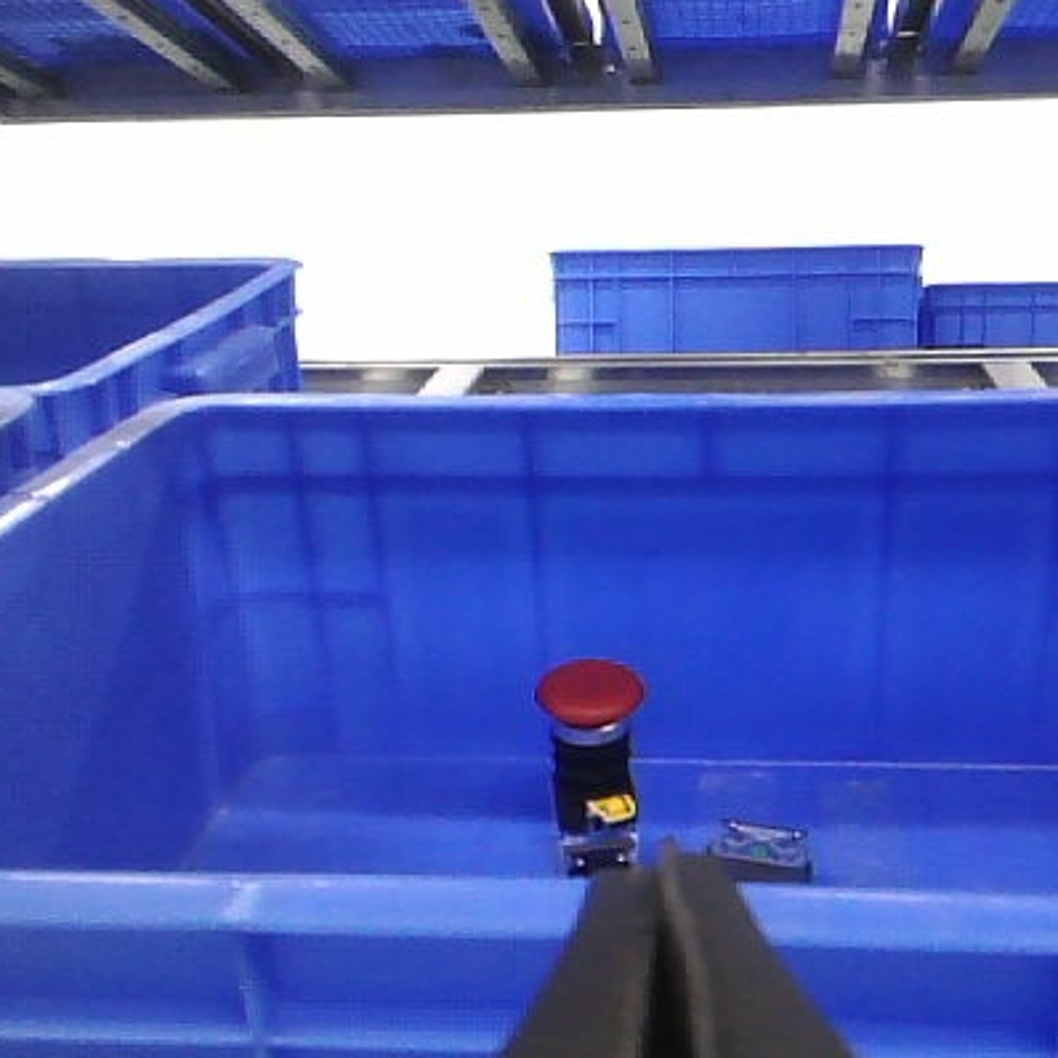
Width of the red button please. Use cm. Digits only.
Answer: 3.7
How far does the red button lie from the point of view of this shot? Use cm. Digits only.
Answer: 45.8
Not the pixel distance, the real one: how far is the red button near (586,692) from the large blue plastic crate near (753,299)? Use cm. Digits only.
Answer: 105.8
